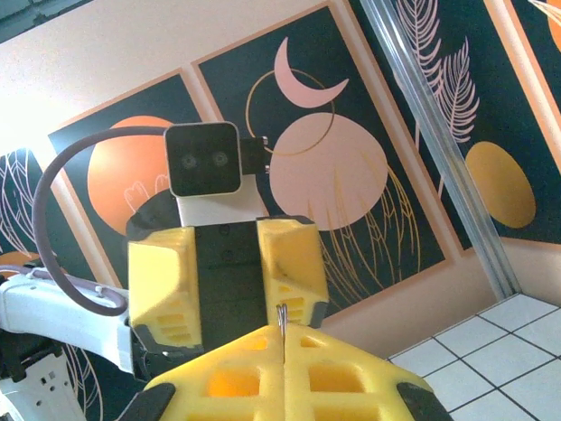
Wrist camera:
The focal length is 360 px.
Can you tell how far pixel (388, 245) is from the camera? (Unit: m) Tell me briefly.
Relative to the camera, pixel (388, 245) sits at a depth of 0.778 m.
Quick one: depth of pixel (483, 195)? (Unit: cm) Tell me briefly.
Pixel (483, 195) has a depth from the camera of 73.7 cm.
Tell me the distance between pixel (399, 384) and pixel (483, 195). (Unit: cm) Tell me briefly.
The vector from pixel (399, 384) to pixel (483, 195) has a length of 78.7 cm.
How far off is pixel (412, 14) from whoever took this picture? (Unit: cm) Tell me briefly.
Pixel (412, 14) sits 69.0 cm from the camera.
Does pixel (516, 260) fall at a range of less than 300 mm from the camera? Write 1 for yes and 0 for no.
0
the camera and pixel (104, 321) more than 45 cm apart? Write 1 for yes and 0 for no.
0
